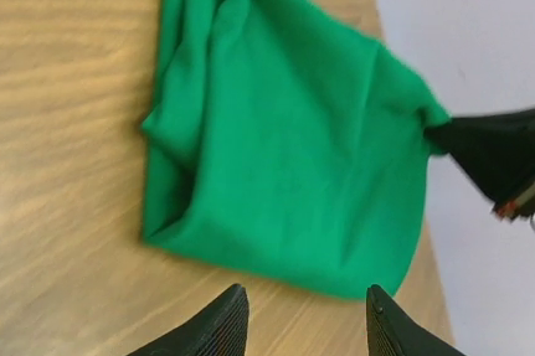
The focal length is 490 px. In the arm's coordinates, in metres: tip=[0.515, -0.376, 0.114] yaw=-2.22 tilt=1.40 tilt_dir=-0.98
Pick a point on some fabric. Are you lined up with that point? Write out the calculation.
Fabric: pixel (284, 125)
Where the gripper would land if lowered vertically: (96, 312)
Error right in the picture ≈ 0.110 m
Error up in the picture ≈ 0.136 m
Picture right, in the arm's axes = (cos(yaw), sin(yaw)) = (cos(-2.22), sin(-2.22)) = (-0.605, -0.797)
Picture up, in the arm's axes = (-sin(yaw), cos(yaw)) = (0.797, -0.605)
Move = error right * picture right + error up * picture up = 0.110 * (-0.605, -0.797) + 0.136 * (0.797, -0.605) = (0.042, -0.170) m
Goal = tip + move = (0.515, -0.376) + (0.042, -0.170) = (0.557, -0.546) m
Length of the move = sqrt(0.042^2 + (-0.170)^2) = 0.175 m
Lined up (within 0.02 m)? 0.175 >= 0.02, so no
